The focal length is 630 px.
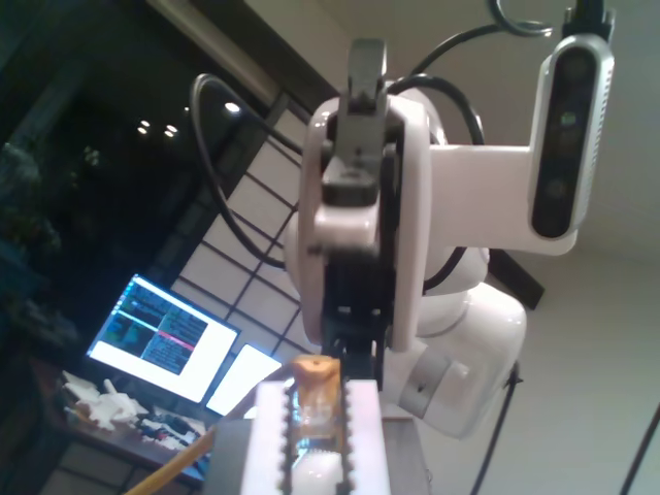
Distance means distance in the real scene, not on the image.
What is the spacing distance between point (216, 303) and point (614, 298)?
1.782m

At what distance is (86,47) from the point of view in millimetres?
2229

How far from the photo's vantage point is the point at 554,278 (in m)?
3.110

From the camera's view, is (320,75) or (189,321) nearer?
(189,321)

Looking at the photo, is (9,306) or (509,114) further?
(509,114)

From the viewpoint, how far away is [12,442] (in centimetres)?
161.2

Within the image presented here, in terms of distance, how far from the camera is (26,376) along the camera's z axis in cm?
174.3

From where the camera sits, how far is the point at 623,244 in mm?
2846

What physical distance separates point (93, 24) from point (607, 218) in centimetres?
217.1

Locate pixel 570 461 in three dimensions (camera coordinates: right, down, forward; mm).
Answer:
(998, 871, 2644)

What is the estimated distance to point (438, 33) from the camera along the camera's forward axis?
2.169 metres

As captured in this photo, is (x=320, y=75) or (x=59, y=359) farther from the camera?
(x=320, y=75)

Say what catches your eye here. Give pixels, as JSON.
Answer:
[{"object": "boot", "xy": [311, 374]}]

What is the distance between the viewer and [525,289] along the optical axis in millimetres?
3064

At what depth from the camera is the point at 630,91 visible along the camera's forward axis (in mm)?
1989

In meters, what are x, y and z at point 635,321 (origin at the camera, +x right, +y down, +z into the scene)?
(1.330, 0.301, 2.771)

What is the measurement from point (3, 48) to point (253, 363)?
4.398 feet

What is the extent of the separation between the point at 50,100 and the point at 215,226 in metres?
0.722
